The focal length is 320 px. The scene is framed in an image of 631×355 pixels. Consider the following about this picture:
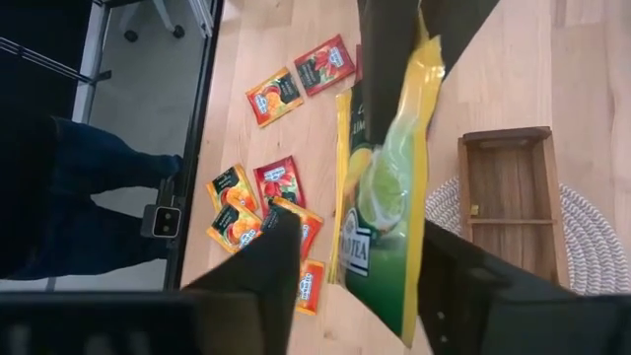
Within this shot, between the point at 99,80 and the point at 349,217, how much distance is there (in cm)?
241.4

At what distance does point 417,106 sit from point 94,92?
2.422m

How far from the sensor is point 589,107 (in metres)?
0.329

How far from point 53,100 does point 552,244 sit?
2421mm

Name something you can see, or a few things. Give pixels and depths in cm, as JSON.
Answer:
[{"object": "round woven mat", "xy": [592, 247], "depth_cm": 30.5}, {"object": "yellow-green tea sachet", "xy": [385, 197], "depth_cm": 8.3}]

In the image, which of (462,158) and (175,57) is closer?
(462,158)

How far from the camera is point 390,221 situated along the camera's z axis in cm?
8.0

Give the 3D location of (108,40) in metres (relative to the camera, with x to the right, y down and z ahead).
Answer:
(-1.305, -0.860, 2.026)

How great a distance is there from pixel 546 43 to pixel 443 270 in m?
0.399

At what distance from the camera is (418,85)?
0.081 metres

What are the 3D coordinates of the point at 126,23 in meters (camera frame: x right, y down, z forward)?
(-1.143, -0.934, 1.944)

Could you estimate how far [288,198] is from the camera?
0.437 m

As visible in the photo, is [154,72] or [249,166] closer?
[249,166]

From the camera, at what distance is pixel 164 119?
1.711m

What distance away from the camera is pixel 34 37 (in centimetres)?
177.5

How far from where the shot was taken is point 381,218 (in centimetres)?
8.3

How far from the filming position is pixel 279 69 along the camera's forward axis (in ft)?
1.584

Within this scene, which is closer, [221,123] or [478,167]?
[478,167]
